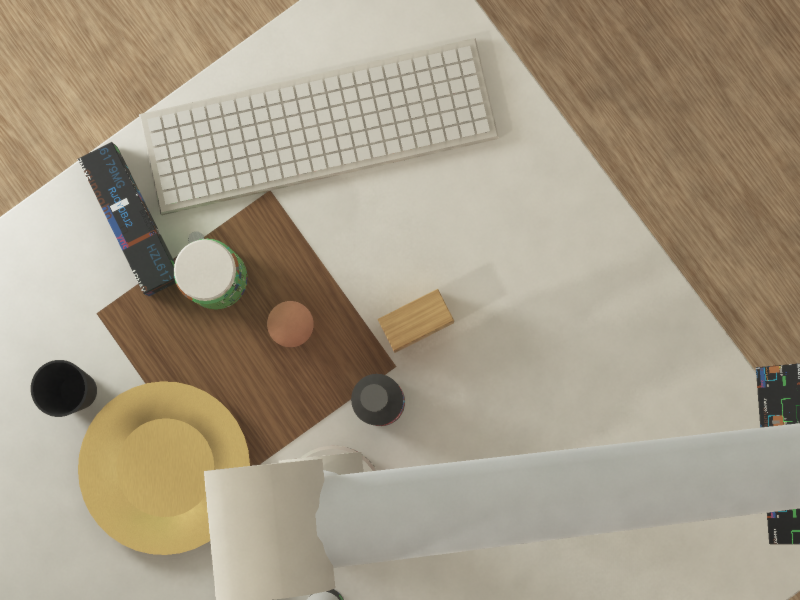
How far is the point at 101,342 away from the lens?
6.909 ft

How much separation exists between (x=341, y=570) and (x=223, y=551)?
79.2 centimetres

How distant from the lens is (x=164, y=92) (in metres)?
3.033

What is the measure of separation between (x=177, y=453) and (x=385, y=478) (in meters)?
0.793

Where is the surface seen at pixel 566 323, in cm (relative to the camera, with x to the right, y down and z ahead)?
(20.7, 2.9, 209.4)

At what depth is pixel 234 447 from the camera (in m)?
2.077

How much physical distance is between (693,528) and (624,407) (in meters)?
0.170

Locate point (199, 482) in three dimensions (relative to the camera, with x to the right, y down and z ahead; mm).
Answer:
(-248, 226, 2084)

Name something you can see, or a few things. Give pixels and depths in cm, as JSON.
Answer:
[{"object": "cup", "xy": [62, 388], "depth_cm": 209.8}, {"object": "block", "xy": [416, 320], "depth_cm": 205.1}]

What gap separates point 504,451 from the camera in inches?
82.02

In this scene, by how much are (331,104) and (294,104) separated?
4.6 centimetres

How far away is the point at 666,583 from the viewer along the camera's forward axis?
206.6cm

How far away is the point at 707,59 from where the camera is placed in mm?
3015

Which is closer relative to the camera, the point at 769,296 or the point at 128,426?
the point at 128,426

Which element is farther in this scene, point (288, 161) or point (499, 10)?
point (499, 10)

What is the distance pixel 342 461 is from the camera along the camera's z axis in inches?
73.63

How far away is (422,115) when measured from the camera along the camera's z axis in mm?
2103
